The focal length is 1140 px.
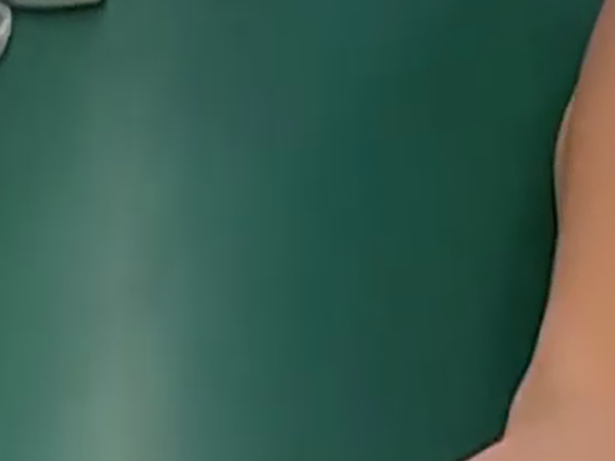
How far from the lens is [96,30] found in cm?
43.4

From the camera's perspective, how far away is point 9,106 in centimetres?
44.3

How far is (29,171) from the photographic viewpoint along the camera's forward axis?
18.49 inches

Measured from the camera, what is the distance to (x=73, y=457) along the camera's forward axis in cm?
57.1

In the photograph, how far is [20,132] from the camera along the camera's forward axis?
45.3 centimetres

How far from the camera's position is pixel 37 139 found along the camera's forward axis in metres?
0.458

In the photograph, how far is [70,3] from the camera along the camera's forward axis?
16.52 inches

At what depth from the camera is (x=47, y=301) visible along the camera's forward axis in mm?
524

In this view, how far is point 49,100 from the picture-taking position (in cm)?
44.4
